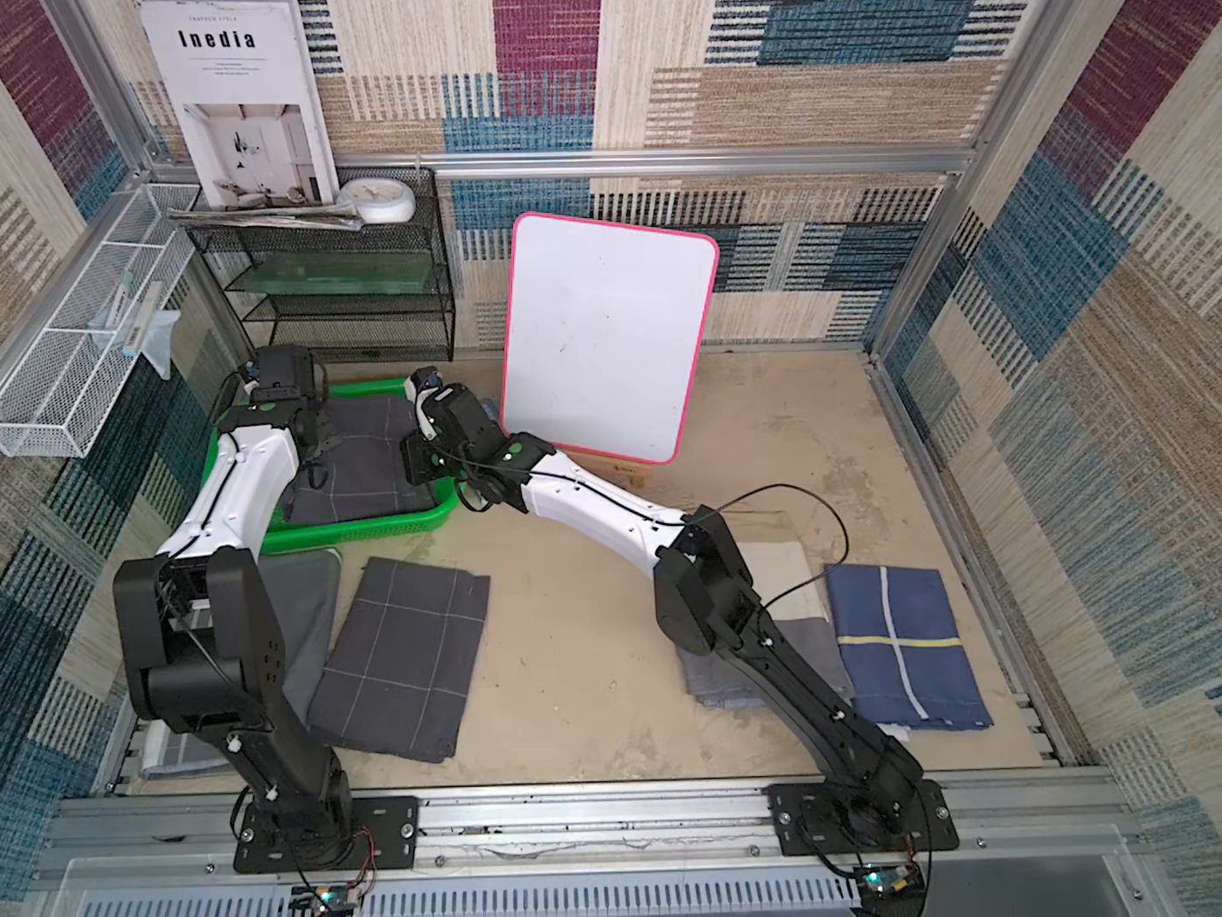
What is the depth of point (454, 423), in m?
0.753
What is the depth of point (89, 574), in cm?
82.6
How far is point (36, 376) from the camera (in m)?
0.705
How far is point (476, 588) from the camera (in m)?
0.928
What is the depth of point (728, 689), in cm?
83.0
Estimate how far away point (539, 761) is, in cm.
80.1
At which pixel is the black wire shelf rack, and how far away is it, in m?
(378, 290), 0.953 m
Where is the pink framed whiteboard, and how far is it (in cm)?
(634, 335), 95.4 cm
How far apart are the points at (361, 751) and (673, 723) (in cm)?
38.6
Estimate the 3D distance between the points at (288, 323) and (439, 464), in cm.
54.8
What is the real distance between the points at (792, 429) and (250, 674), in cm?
91.9
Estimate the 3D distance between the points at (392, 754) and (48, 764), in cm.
38.7
